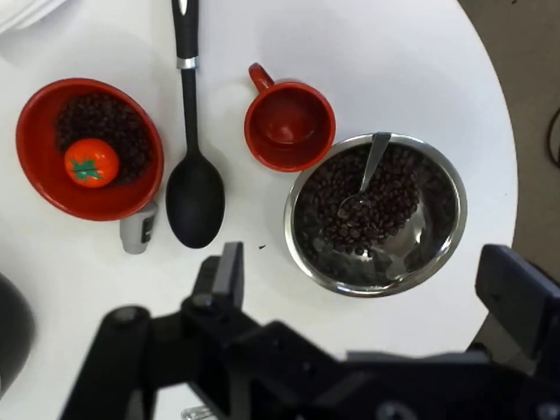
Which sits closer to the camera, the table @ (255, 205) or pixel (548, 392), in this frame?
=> Pixel (548, 392)
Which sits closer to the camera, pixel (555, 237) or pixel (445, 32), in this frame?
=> Pixel (445, 32)
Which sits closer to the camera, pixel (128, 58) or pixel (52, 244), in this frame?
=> Pixel (128, 58)
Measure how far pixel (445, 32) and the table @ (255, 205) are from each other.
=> 29.6 cm
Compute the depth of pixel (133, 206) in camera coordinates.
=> 49.7 cm
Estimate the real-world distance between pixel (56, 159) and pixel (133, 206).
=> 11.0 cm
